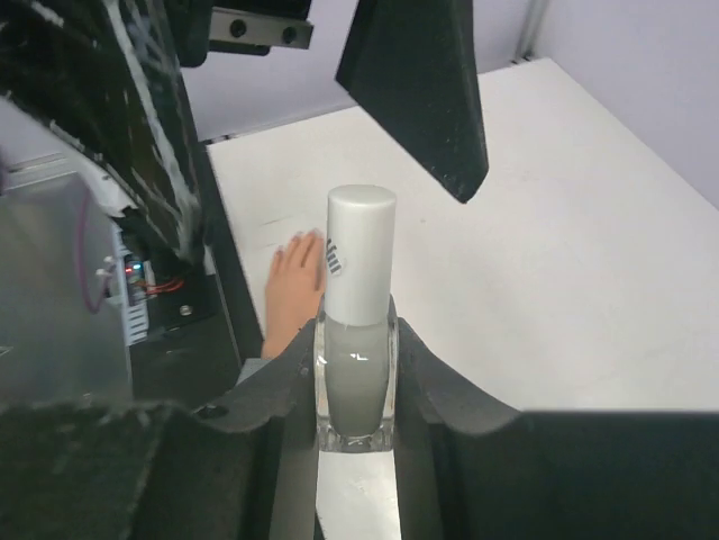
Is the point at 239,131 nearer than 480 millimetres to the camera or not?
No

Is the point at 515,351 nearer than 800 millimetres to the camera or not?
Yes

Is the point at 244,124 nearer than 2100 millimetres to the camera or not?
Yes

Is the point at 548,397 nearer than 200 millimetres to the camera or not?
No

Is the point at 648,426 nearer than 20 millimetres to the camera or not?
No

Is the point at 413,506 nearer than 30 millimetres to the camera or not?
No

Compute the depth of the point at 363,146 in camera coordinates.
754 millimetres

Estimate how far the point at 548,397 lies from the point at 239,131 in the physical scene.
695 millimetres

